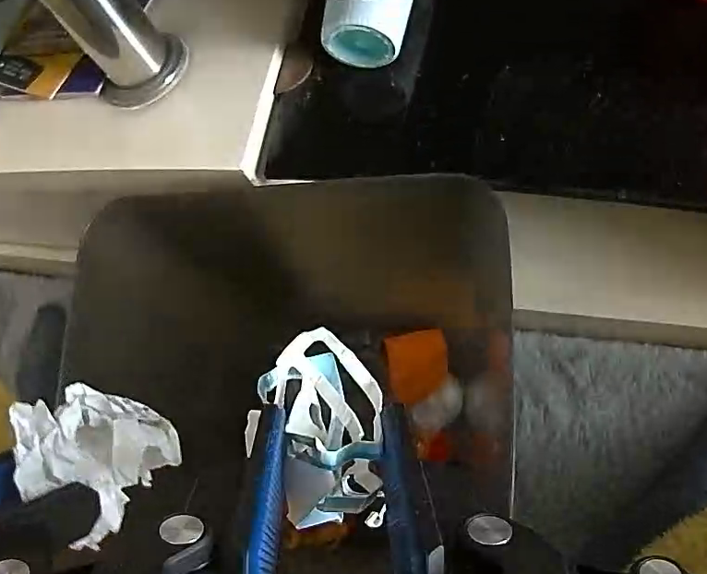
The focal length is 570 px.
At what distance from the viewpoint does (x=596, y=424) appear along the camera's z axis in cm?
39.3

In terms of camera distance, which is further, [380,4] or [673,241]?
[673,241]

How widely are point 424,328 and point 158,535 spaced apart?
31.1 cm

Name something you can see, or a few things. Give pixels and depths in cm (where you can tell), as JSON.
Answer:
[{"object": "bin", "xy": [233, 269], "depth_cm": 32.9}, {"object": "paper", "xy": [95, 438]}, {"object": "mask", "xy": [326, 378], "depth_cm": 14.6}]

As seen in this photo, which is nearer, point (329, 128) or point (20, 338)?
point (329, 128)

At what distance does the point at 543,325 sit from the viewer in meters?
0.41

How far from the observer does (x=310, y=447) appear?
13.5 cm

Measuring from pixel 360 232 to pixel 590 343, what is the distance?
23.7 centimetres

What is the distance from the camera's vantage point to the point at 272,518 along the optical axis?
91 mm

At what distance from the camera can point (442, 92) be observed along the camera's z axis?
25.7 centimetres

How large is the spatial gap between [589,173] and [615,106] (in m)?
0.04

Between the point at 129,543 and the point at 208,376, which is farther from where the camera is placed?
the point at 208,376

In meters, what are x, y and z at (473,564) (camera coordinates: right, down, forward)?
(0.018, 0.040, 0.075)

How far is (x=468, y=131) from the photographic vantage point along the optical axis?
248 mm

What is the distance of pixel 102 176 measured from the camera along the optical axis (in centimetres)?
28.0

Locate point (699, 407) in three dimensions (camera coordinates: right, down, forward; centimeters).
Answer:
(27.1, 9.3, 37.8)

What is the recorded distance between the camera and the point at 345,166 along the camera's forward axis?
10.03 inches

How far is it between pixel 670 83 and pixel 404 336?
23.3cm
